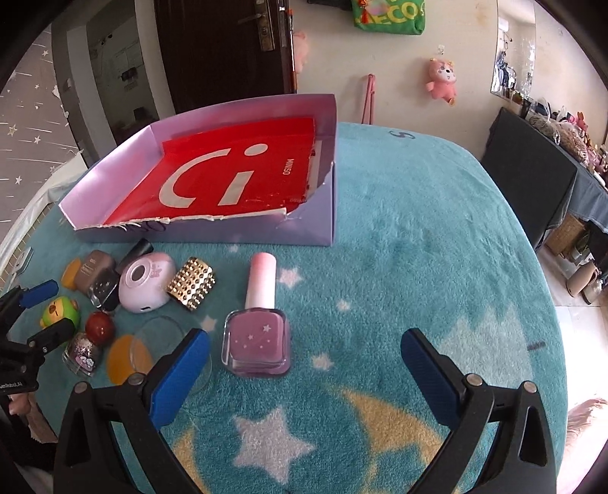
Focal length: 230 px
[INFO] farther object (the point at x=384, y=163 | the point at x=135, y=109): The point at x=135, y=109
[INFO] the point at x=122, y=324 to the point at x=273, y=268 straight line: 5.1 inches
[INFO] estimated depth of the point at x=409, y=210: 7.5 inches
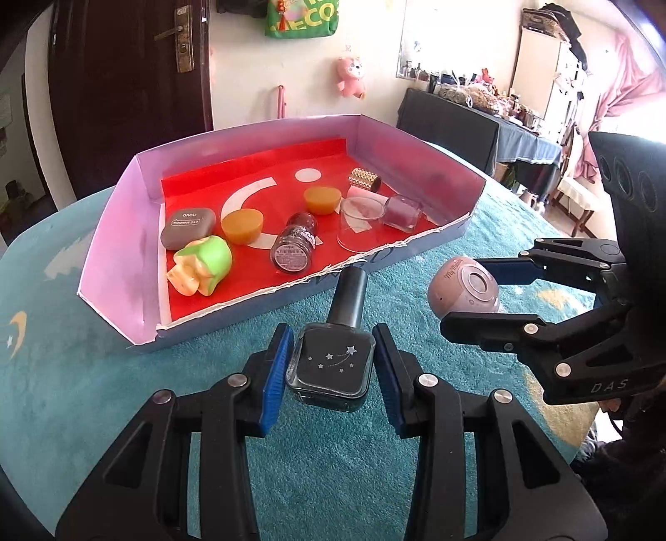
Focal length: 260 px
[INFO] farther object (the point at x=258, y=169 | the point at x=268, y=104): The point at x=268, y=104
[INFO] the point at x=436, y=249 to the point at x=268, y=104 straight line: 46.0 inches
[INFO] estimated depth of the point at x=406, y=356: 3.6 inches
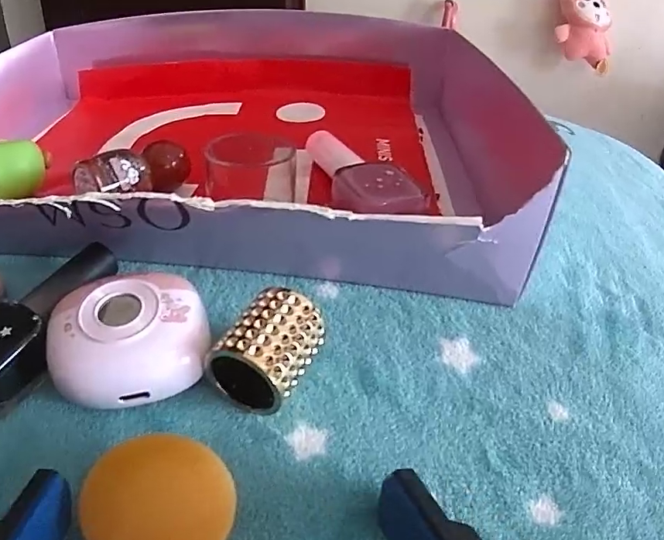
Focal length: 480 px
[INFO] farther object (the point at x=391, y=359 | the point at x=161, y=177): The point at x=161, y=177
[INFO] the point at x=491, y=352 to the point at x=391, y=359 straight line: 1.5 inches
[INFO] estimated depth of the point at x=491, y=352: 6.3 inches
